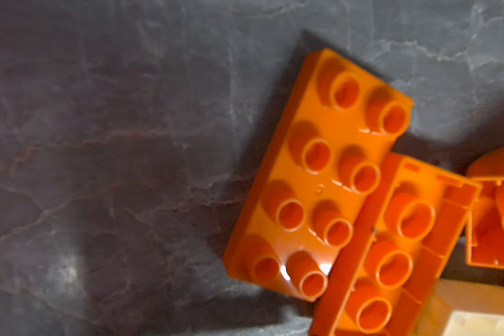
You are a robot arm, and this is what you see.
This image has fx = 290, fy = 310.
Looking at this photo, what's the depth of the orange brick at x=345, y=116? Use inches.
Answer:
Roughly 3.1 in.
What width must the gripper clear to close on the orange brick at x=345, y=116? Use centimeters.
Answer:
Roughly 3.2 cm.
